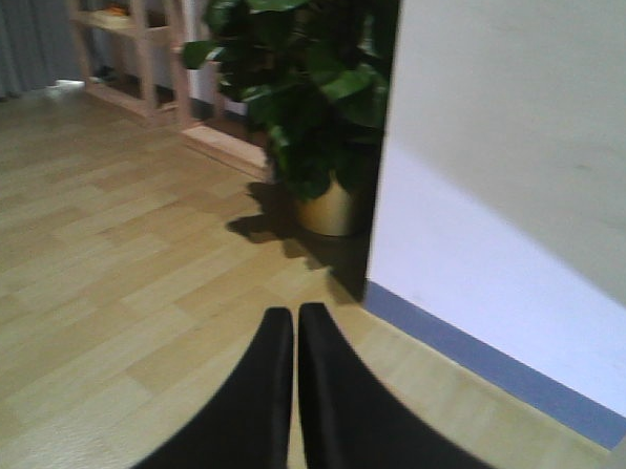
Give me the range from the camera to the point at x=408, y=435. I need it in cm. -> 7.1
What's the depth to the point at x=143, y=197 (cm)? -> 207.9
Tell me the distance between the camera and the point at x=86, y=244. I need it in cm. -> 178.0
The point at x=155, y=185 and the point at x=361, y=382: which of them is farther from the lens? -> point at x=155, y=185
